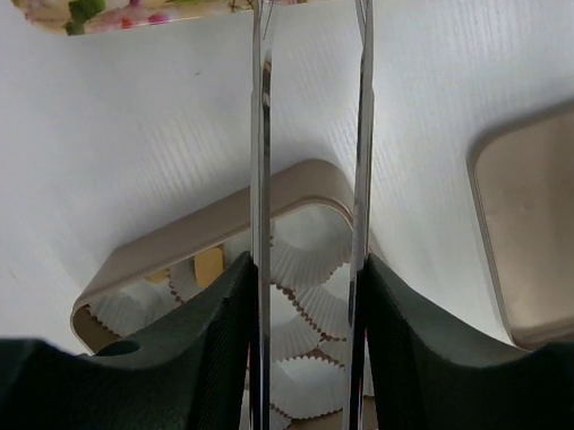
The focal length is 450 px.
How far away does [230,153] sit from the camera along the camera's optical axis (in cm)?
28.1

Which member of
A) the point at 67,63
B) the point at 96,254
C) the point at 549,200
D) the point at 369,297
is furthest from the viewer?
the point at 96,254

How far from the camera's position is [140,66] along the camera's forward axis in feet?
0.852

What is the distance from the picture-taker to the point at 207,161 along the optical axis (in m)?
0.285

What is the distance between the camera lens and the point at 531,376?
3.8cm

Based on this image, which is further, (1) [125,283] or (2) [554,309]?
(2) [554,309]

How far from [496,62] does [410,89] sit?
0.169 feet

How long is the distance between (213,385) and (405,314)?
40 mm

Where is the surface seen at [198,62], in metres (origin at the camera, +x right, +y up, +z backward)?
(-0.050, 0.087, -0.257)

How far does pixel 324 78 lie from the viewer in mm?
258

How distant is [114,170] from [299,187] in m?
0.123

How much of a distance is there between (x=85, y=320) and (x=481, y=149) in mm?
271

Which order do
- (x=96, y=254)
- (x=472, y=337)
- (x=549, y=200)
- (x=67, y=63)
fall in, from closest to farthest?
(x=472, y=337) → (x=67, y=63) → (x=549, y=200) → (x=96, y=254)

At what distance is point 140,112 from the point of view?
27.2cm

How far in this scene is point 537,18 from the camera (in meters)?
0.236

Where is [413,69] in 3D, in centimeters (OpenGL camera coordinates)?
(7.4, 8.5, -25.2)

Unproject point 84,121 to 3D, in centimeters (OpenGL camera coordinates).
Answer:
(-12.3, 5.7, -27.7)

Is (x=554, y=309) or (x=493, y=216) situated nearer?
(x=493, y=216)

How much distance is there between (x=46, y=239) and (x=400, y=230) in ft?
0.798

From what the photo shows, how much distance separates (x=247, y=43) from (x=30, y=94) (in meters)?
0.133

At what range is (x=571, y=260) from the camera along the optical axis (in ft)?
0.999

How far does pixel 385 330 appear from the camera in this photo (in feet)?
0.312

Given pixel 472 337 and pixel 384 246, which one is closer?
pixel 472 337
